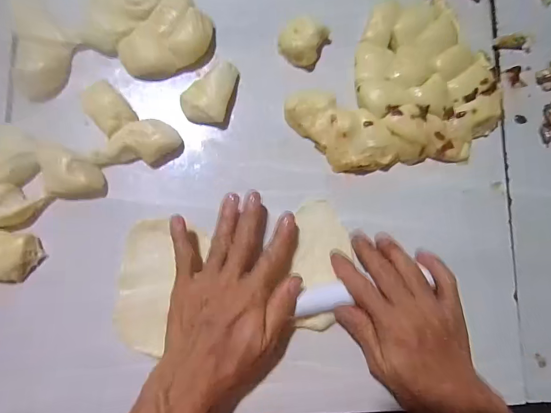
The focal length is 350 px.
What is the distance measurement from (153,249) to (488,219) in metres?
0.343

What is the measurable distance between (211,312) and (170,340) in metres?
0.042

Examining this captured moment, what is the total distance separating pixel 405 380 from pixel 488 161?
0.799 ft

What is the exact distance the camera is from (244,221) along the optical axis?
1.024ft

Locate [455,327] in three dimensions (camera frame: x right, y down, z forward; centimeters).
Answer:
(15.1, 10.1, 28.9)

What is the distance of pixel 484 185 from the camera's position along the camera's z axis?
36.4cm

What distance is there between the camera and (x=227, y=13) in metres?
0.502

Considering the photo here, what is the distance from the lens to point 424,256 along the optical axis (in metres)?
0.325

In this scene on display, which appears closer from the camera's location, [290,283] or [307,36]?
[290,283]

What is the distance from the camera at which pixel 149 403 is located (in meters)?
0.258

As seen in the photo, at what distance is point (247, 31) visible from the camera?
51.7 centimetres

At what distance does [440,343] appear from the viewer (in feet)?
0.924

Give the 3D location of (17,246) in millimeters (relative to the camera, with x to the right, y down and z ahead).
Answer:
(-222, 35, 310)

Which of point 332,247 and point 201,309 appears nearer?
point 201,309

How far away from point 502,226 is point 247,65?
0.406 meters

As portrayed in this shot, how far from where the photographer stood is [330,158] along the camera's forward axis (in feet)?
1.152

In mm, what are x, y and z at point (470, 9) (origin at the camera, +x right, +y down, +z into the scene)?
(220, -222, 393)

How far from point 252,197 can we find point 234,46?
1.015ft

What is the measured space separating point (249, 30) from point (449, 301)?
0.444 meters

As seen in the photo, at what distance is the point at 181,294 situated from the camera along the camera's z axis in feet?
0.983

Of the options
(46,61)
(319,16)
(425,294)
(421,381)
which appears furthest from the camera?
(319,16)

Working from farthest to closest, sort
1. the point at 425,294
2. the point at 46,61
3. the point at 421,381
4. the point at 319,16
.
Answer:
the point at 319,16
the point at 46,61
the point at 425,294
the point at 421,381

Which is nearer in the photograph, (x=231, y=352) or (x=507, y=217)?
(x=231, y=352)
